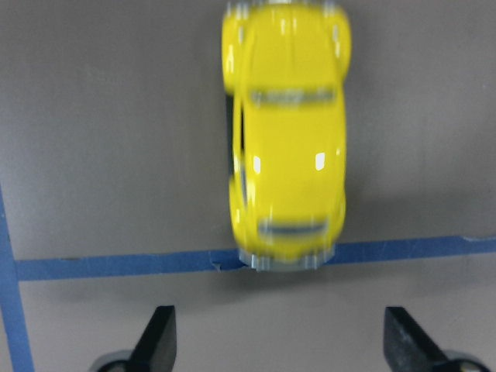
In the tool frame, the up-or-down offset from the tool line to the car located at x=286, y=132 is eight centimetres up.
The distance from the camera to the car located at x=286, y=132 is twelve centimetres.
